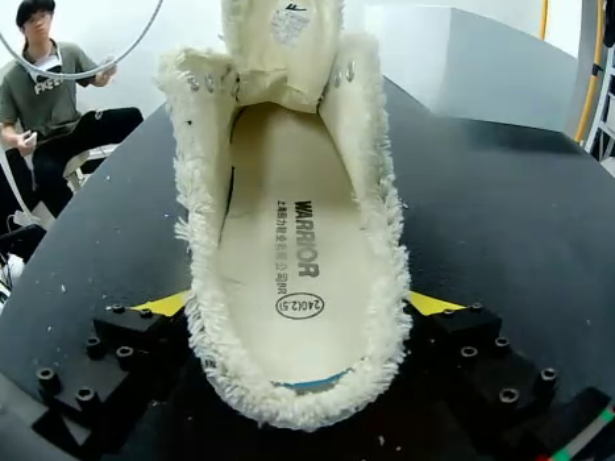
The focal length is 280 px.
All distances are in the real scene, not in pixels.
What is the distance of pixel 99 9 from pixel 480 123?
1872 millimetres

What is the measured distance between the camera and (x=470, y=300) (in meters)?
0.121

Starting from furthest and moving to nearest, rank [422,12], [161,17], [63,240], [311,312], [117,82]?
[117,82] → [161,17] → [422,12] → [63,240] → [311,312]

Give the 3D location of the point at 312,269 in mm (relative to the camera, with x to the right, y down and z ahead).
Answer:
(2, 16, 111)

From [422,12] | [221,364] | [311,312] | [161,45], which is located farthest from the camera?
[161,45]

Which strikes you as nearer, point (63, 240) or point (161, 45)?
point (63, 240)

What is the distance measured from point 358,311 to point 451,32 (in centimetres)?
31.2

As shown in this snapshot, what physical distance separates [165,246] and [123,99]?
1.798m

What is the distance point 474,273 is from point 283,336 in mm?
109

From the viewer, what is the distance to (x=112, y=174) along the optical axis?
0.208 metres

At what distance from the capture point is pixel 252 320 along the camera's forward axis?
0.311ft

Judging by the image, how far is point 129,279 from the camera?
12.9 centimetres

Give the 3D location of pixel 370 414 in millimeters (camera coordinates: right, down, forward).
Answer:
(24, 71, 87)

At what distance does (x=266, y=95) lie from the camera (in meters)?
0.151

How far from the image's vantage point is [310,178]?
141mm

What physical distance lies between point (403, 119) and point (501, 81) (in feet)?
0.531

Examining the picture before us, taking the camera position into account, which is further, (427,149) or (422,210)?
(427,149)

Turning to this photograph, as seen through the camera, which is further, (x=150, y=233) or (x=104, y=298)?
(x=150, y=233)

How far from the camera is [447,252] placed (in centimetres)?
14.5

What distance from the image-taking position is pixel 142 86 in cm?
129.0

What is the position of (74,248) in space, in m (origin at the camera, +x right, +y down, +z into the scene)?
(-0.160, 0.018, 0.141)

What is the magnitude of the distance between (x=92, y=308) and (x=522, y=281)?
239mm

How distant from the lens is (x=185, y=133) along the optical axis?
0.091m
